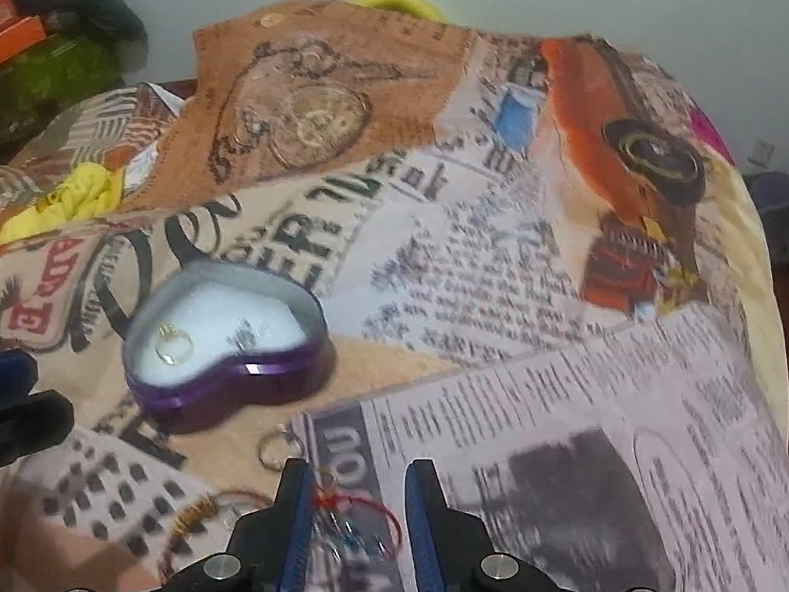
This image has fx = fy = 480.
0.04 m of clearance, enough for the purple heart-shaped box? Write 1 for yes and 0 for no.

0

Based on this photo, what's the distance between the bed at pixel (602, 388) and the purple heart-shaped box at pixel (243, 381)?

Approximately 0.178 m.

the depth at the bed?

Approximately 0.222 m.

